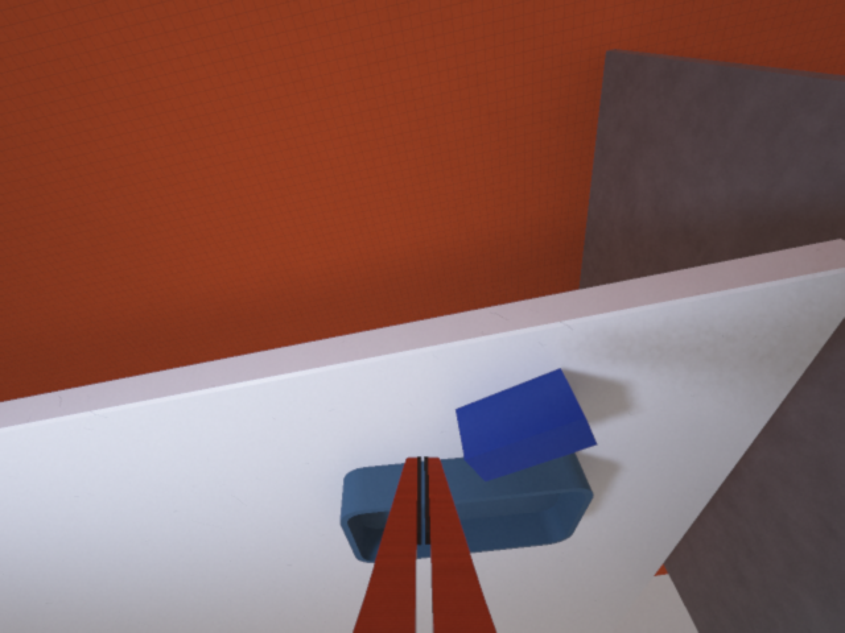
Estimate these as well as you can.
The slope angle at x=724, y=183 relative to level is 90°.
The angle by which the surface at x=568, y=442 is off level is 0°.
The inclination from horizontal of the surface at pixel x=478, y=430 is 90°.
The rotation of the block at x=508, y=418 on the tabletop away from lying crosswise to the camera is 29°.
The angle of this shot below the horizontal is 51°.
